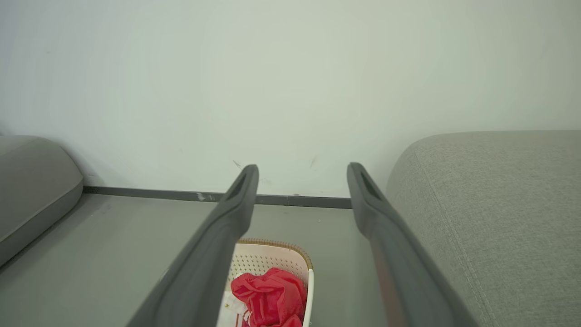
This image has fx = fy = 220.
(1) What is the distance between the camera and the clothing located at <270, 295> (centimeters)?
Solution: 43.4 centimeters from the camera.
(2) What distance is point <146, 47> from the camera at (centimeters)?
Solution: It's 59.8 centimeters away.
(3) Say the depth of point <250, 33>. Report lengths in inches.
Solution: The camera is 20.5 inches from point <250, 33>.
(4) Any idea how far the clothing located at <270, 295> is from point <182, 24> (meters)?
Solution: approx 0.645 meters
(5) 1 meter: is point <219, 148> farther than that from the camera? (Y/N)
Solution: N
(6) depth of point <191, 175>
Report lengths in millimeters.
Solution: Estimated at 837 millimeters.
